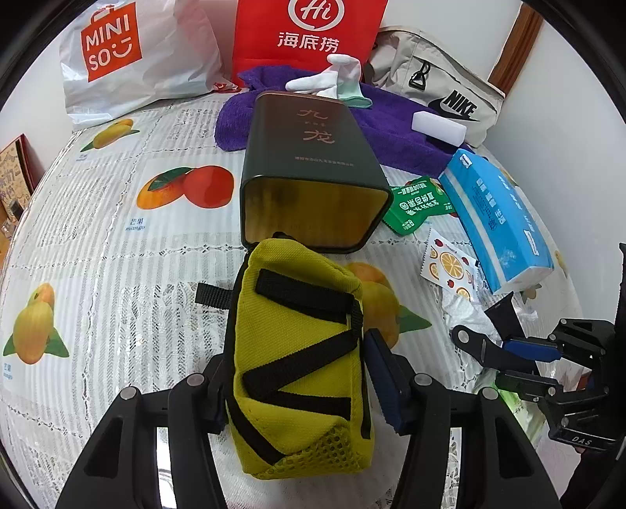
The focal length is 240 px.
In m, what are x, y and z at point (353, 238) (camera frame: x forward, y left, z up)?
(0.152, -0.029, 0.021)

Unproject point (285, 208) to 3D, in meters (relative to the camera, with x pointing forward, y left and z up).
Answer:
(0.120, 0.012, 0.033)

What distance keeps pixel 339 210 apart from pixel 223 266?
0.076 meters

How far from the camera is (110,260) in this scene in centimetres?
12.3

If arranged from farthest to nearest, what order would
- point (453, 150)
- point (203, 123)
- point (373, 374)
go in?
1. point (453, 150)
2. point (203, 123)
3. point (373, 374)

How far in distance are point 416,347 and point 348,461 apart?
93 millimetres

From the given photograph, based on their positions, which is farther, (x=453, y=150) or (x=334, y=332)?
(x=453, y=150)

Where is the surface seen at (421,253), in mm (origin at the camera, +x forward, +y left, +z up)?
(182, -93, 15)

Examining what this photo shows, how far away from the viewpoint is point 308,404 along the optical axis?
84 mm

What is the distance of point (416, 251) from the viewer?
7.20 inches

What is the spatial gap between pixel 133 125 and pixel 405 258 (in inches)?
13.51

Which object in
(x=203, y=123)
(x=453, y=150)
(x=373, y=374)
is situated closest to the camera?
(x=373, y=374)

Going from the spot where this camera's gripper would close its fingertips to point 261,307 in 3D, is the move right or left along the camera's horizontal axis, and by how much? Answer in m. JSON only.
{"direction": "left", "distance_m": 0.019}

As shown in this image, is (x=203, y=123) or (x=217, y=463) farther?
(x=203, y=123)

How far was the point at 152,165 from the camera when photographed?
0.171 metres

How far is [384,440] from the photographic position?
106 millimetres

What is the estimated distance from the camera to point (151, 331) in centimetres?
11.1

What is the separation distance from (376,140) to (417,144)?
0.048 m

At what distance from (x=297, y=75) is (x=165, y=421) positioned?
423 millimetres

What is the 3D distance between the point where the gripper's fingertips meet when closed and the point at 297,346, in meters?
0.035

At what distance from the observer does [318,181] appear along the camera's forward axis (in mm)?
106

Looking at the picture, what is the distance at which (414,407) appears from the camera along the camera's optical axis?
67 millimetres

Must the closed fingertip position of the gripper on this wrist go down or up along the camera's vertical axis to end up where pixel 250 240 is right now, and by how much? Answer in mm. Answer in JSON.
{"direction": "up", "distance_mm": 54}

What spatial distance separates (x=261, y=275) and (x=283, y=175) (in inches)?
1.81

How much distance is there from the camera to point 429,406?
62 mm

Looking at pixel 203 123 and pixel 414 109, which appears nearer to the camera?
pixel 203 123

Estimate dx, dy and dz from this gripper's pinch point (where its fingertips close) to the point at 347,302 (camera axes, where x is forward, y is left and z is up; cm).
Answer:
(-1.5, -1.9, 2.0)
